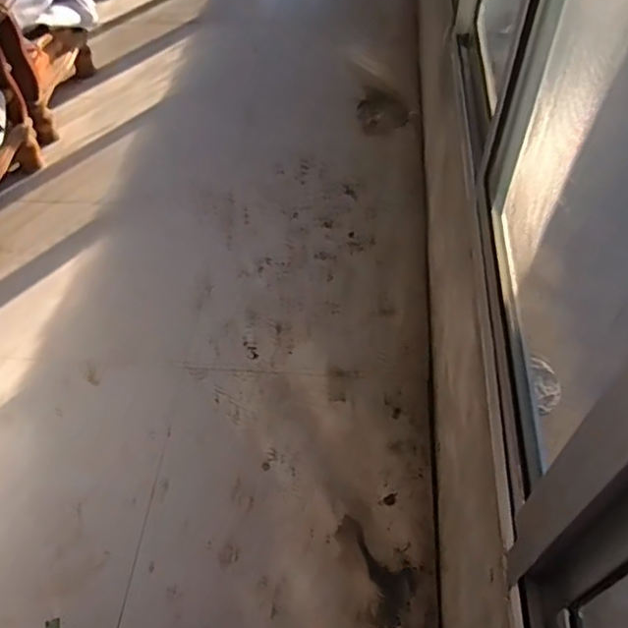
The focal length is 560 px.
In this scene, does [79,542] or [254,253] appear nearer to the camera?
[79,542]

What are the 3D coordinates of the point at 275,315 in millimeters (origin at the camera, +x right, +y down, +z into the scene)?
(-128, 17, 1831)

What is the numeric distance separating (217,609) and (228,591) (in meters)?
0.048

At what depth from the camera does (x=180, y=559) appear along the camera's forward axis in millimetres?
1289

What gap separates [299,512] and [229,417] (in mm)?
347

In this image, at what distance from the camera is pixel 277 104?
2653 millimetres

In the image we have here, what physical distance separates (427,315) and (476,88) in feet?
2.118

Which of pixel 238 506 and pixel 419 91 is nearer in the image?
pixel 238 506

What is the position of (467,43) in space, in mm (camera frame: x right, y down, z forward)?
(416, -725, 1681)

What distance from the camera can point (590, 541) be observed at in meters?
0.600

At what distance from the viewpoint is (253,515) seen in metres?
1.364

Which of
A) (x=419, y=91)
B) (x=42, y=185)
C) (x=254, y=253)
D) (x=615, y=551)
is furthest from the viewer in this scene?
(x=419, y=91)

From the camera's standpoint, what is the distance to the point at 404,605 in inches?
47.84

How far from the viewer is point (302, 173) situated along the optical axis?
2306 millimetres

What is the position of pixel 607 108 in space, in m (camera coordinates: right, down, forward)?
(0.359, -0.245, 0.746)

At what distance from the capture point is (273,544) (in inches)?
51.60

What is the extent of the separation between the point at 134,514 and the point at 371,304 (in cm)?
93.7

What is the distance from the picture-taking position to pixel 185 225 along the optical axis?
2088mm

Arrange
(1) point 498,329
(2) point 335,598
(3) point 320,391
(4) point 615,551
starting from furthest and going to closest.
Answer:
(3) point 320,391
(2) point 335,598
(1) point 498,329
(4) point 615,551

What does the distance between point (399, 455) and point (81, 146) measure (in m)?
1.854

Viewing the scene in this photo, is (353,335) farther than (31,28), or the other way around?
(31,28)

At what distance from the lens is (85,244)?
2.007m

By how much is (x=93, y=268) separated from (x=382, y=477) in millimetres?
1227
